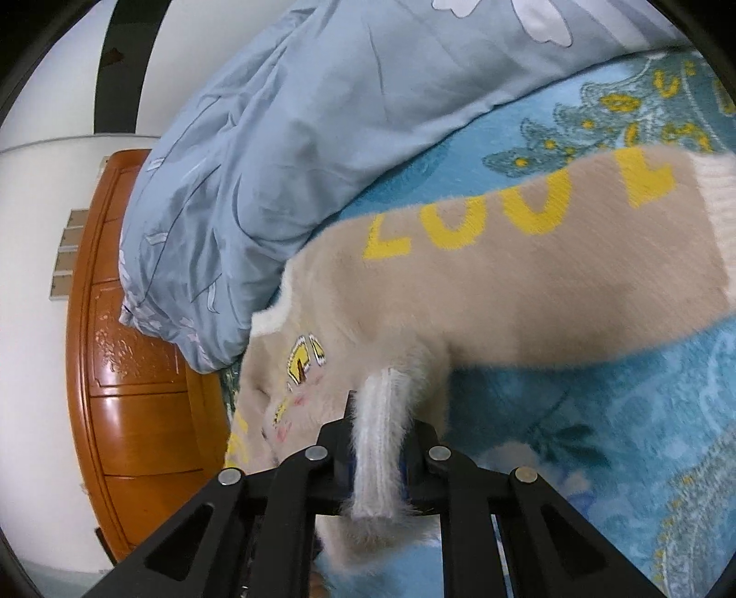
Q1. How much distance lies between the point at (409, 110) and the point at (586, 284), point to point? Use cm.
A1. 17.2

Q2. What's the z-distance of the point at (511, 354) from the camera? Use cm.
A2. 14.8

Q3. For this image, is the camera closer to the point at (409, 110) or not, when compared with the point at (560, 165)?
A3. no

